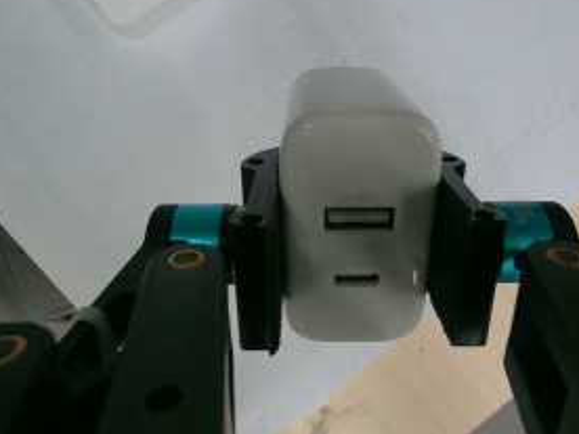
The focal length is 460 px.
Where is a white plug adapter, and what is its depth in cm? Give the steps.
Pixel: (361, 152)
Endpoints: (284, 204), (433, 204)
Apparent span = 433 − 284 = 149 px
Actual span ≈ 3.1 cm
Distance = focal length × actual span ÷ apparent span = 460 × 3.1 ÷ 149 = 9.6 cm
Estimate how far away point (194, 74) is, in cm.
29.0
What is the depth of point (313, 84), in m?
0.114
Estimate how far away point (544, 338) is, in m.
0.064
